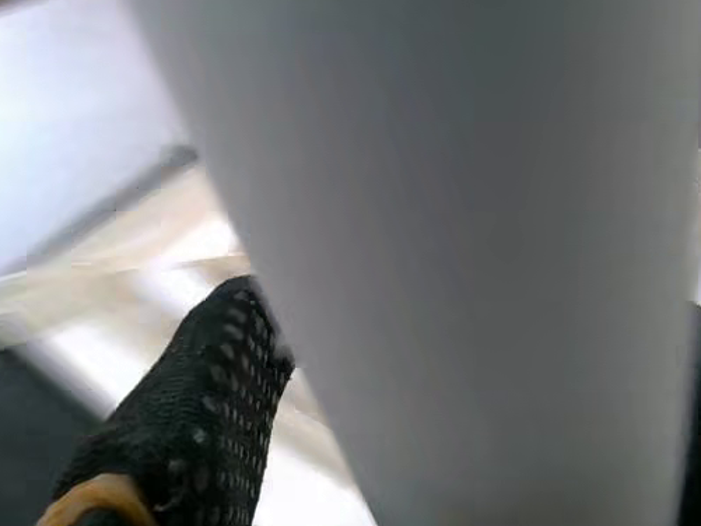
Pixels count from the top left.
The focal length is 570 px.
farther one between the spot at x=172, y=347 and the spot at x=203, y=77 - the spot at x=172, y=347
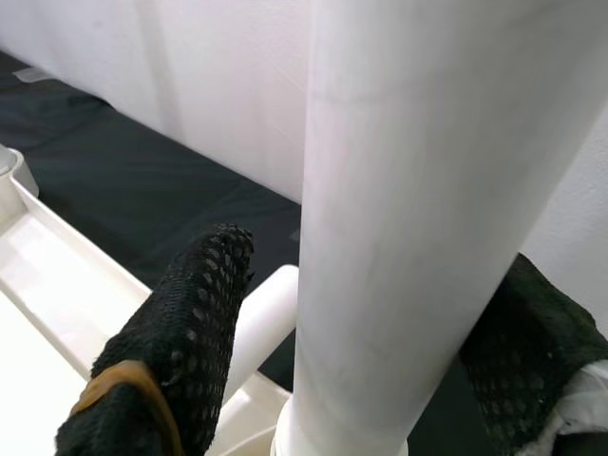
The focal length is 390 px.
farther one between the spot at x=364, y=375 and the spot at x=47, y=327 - the spot at x=47, y=327
